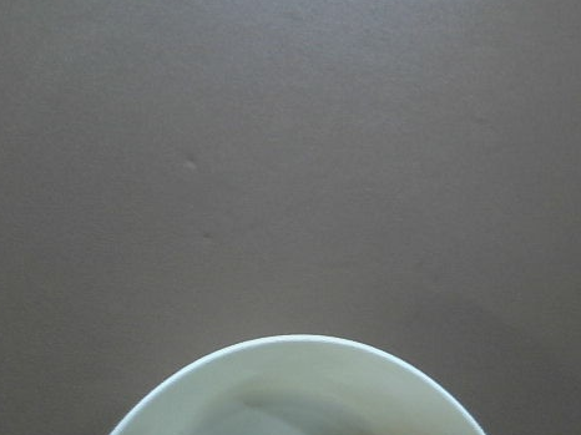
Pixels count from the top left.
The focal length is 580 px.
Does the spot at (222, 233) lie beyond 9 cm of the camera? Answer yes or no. Yes.
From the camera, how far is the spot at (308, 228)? 21.8 cm.
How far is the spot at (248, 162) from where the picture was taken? 22.2 cm.
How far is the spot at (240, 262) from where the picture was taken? 20.9 cm.
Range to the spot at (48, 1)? 22.7 cm.
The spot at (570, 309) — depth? 22.6 cm.
